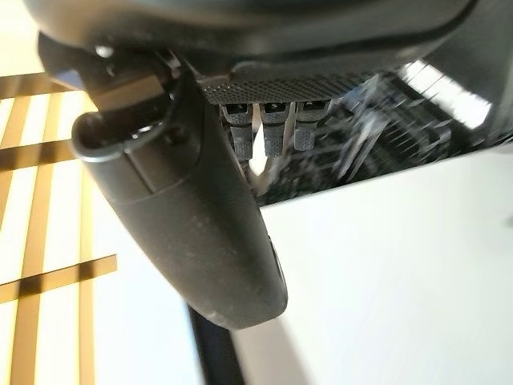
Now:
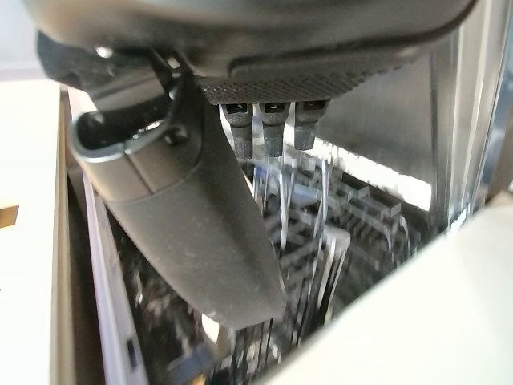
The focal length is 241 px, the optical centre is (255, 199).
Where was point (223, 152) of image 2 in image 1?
on the gripper
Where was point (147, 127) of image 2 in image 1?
on the gripper
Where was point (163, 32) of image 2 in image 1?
on the gripper
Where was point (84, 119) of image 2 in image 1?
on the gripper
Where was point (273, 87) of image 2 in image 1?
on the gripper
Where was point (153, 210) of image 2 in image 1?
on the gripper
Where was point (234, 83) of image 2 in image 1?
on the gripper
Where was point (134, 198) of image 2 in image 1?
on the gripper
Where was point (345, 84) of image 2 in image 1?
on the gripper
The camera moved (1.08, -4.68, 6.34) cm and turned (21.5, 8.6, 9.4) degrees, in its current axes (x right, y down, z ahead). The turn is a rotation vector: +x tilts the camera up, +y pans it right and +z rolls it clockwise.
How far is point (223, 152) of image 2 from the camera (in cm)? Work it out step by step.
Same point in image 1: it moves with the camera, so can't triangulate
Estimated depth ≈ 6.4 cm
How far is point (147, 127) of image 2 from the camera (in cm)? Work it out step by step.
Same point in image 1: it moves with the camera, so can't triangulate
Estimated depth ≈ 5.4 cm
